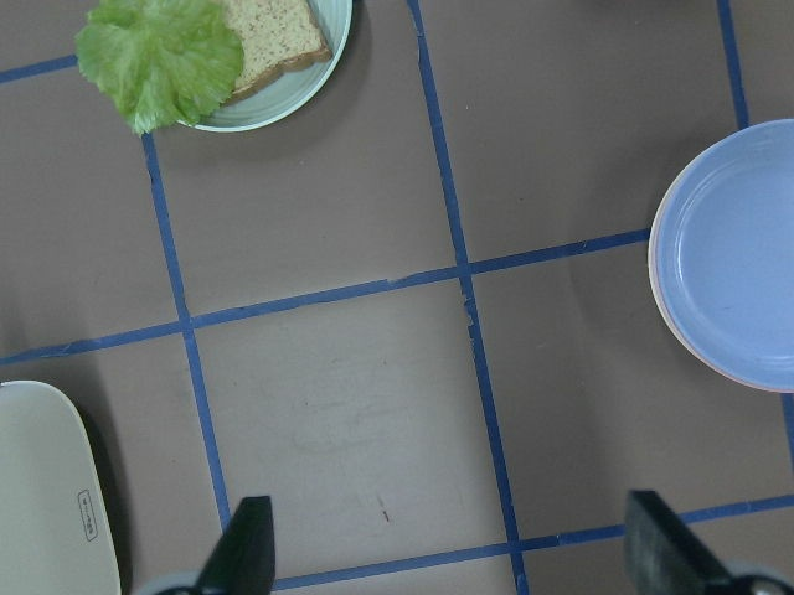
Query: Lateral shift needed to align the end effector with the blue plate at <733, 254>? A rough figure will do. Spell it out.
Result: two hundred fifty-two millimetres to the right
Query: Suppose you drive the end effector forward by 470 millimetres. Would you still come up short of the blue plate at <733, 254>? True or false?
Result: false
